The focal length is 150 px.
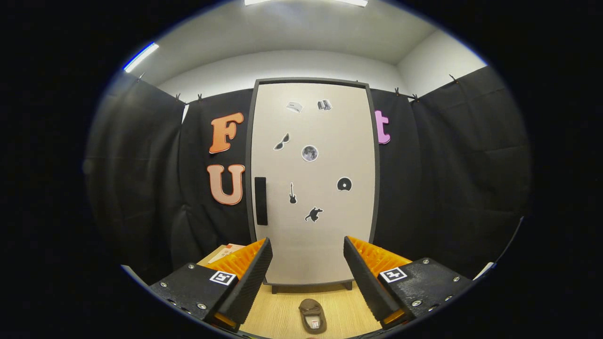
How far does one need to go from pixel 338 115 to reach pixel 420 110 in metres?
1.164

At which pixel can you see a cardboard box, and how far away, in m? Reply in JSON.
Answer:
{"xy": [225, 251], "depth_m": 0.636}

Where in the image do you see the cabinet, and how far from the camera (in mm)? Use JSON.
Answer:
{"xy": [313, 254], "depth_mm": 417}

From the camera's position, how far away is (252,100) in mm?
391

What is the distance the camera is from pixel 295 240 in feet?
1.350

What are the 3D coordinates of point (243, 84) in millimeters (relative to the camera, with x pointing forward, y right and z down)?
(1030, -538, -895)

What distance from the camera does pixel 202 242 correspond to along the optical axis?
88.9 cm

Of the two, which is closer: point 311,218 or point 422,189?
point 311,218

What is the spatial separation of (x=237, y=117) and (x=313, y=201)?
2.956ft

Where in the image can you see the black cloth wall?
[447,188]

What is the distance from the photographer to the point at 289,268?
1.378 feet

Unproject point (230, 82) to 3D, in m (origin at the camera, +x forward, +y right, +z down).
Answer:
(1.018, -0.682, -0.966)

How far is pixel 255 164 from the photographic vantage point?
1.301 feet

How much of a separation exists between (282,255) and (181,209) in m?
0.984

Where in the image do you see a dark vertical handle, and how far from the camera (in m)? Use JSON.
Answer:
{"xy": [261, 201], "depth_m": 0.391}

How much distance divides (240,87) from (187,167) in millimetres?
868

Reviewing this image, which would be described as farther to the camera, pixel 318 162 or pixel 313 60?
pixel 313 60

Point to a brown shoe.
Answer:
(312,316)

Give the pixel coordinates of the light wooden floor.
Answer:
(282, 310)

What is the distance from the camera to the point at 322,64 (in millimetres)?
1146

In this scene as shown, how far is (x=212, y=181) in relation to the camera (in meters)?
0.927

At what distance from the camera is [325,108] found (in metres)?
0.400
